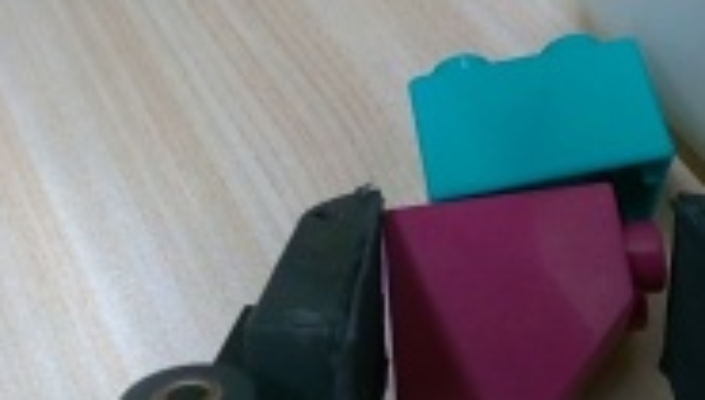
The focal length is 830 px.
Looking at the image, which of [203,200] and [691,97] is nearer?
[691,97]

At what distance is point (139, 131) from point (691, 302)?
4.12 inches

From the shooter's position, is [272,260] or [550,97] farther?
[272,260]

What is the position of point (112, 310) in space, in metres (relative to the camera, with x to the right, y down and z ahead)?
(-0.038, 0.018, 0.140)

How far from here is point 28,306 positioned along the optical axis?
143 millimetres

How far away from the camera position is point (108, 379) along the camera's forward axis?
5.30 inches

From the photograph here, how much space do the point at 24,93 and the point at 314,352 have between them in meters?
0.113

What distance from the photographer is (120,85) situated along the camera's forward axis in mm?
160

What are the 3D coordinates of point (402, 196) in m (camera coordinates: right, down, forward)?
(0.009, -0.001, 0.139)

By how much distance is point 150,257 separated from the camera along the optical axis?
0.143 meters

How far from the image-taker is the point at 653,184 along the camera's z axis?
0.301ft

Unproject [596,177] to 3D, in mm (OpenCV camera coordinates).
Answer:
(28, -3, 92)

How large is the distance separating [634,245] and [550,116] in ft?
0.058

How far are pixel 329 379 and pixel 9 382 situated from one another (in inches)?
3.31

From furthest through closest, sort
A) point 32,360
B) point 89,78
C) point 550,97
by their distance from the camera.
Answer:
1. point 89,78
2. point 32,360
3. point 550,97

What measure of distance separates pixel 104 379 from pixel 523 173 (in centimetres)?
8.0

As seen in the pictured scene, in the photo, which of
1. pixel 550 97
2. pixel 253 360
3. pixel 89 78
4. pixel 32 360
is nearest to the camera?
pixel 253 360

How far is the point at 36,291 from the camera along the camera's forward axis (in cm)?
14.4

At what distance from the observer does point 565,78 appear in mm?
105

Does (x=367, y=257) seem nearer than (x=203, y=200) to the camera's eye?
Yes

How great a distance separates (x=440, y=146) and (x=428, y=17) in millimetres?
72

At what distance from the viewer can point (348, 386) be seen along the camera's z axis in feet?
0.241

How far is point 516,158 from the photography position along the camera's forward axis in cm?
8.9
